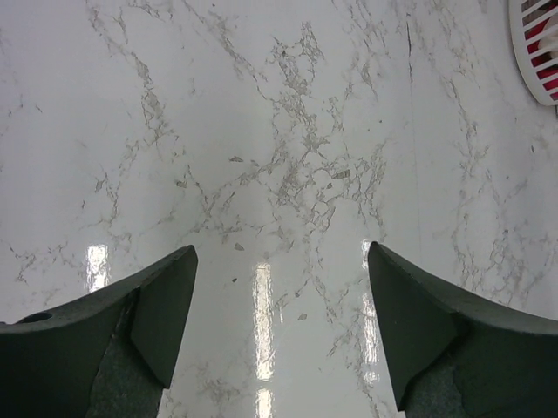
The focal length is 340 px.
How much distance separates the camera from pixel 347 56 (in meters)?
0.420

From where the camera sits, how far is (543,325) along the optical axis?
6.6 cm

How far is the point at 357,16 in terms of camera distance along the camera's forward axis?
431 millimetres

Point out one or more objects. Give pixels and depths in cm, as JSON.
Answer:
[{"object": "basket", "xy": [536, 52], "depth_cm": 49.6}, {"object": "table", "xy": [281, 252], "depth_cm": 36.7}]

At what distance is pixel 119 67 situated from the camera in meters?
0.324

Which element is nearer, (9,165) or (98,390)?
(98,390)

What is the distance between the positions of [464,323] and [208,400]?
0.323 meters

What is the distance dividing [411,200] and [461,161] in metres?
0.108

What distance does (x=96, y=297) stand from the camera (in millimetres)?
90

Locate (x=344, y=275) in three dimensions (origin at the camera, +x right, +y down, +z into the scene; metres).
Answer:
(0.070, 0.075, 0.393)

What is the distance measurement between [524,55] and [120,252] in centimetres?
61.8

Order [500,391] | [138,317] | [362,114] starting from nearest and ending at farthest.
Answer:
[500,391] → [138,317] → [362,114]

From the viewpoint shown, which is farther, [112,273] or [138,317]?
[112,273]

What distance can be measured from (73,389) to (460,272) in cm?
48.3

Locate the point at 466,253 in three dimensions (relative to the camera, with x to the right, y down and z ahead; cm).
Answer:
(25.0, 5.9, 46.3)

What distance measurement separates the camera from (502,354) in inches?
2.27

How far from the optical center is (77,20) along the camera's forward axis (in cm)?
31.4

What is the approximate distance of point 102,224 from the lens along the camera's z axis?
12.10 inches
